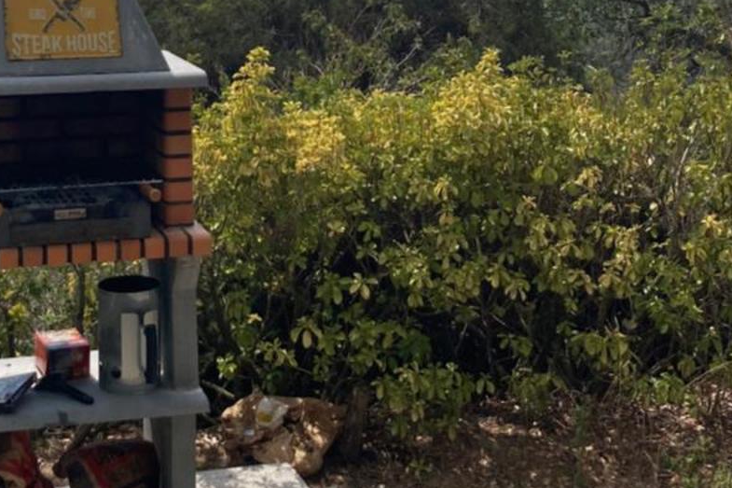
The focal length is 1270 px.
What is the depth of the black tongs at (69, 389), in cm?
383.6
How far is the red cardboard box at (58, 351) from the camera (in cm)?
389.1
